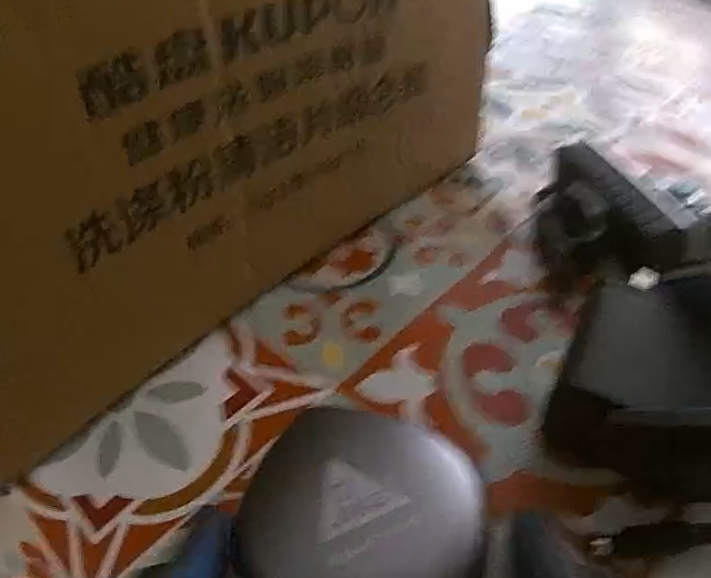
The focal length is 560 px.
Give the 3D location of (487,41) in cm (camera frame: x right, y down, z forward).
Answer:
(5.3, -10.3, 21.0)

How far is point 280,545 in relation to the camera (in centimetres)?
9.5

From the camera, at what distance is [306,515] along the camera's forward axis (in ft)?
0.324

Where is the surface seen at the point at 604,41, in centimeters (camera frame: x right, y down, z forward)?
(21.2, -22.4, 42.2)

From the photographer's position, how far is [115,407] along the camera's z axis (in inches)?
6.19

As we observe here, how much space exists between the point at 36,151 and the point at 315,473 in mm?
91

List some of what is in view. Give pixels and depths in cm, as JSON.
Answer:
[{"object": "round grey case", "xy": [363, 529], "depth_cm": 9.6}, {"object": "cardboard box", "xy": [122, 138], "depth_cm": 12.1}]

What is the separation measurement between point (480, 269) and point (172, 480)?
12.3cm

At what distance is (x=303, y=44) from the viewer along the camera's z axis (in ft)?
0.480

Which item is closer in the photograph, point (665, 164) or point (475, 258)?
point (475, 258)

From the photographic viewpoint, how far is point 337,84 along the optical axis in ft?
0.538

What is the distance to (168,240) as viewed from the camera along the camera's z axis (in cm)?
14.5

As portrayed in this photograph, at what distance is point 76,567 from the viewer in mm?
119

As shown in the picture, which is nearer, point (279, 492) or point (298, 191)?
point (279, 492)

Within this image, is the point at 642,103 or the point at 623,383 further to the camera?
the point at 642,103

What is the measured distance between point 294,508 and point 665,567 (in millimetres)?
91

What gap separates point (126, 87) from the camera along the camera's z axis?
11.5 centimetres
